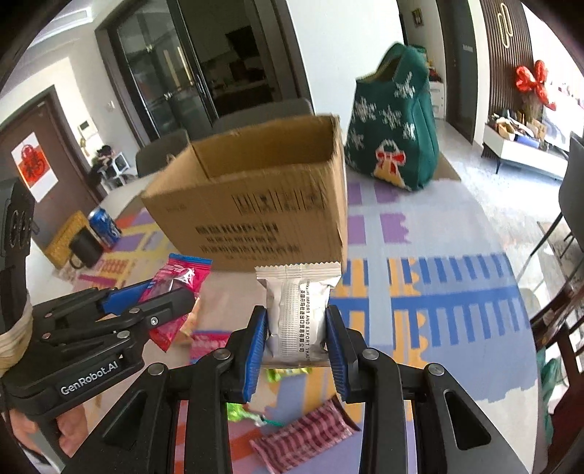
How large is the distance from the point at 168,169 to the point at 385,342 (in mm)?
342

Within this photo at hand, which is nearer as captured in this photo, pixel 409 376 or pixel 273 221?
pixel 409 376

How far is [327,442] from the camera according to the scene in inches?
5.53

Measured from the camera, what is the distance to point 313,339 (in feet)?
0.34

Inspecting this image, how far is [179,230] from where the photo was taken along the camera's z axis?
0.25 meters

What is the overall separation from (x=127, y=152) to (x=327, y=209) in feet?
7.50

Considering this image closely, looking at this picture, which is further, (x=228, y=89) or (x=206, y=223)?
(x=228, y=89)

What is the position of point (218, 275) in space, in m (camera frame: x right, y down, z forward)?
(-0.110, 0.035, 0.309)

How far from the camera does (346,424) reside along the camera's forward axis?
0.493 ft

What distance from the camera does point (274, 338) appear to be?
0.10 meters

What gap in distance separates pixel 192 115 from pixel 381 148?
1.69 meters

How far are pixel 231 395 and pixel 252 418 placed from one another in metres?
0.15

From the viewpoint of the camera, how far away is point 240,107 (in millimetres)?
2857

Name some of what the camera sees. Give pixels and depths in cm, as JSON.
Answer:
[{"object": "silver snack packet", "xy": [298, 314], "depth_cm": 10.8}, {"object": "green knitted bag", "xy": [395, 124], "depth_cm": 27.3}, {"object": "blue can", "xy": [104, 225], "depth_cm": 41.9}, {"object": "pink checked packet", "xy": [303, 438], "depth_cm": 14.7}]

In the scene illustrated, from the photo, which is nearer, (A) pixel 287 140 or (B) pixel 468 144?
(A) pixel 287 140

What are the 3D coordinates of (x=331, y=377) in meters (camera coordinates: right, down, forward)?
(0.034, 0.122, 0.190)

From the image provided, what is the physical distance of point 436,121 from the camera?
92.80 inches

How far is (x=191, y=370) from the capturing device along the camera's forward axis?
0.231 feet
